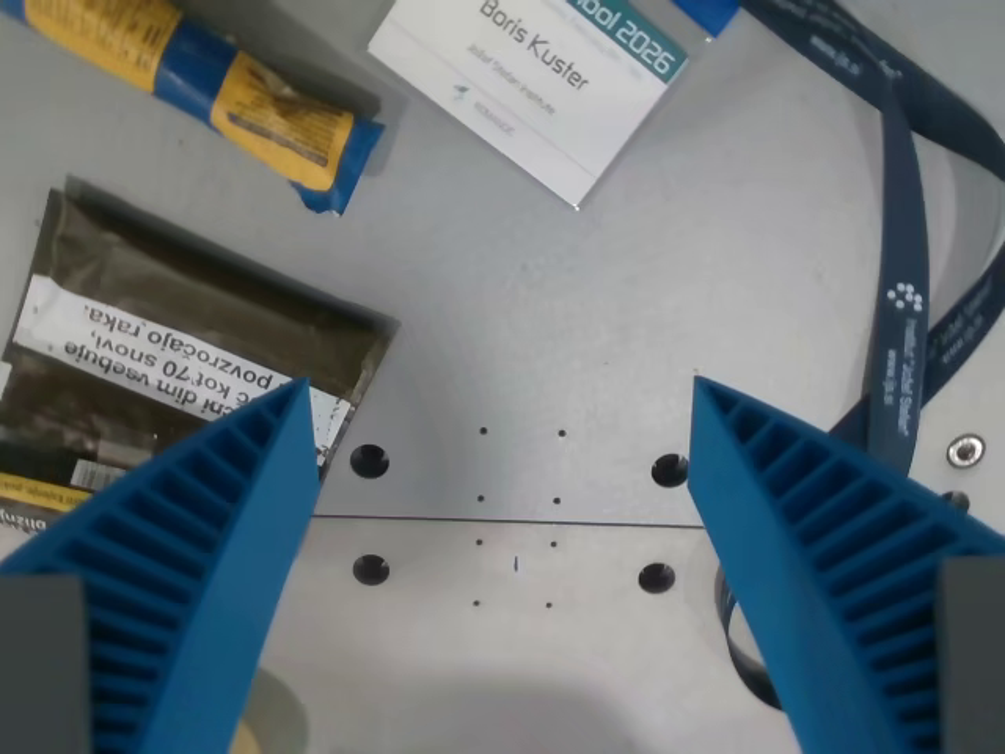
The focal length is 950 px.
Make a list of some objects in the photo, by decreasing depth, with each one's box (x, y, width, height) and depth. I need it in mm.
1. dark blue lanyard: [718, 0, 287, 707], 407 mm
2. white name badge: [369, 0, 319, 206], 371 mm
3. blue and yellow tube: [0, 0, 383, 214], 352 mm

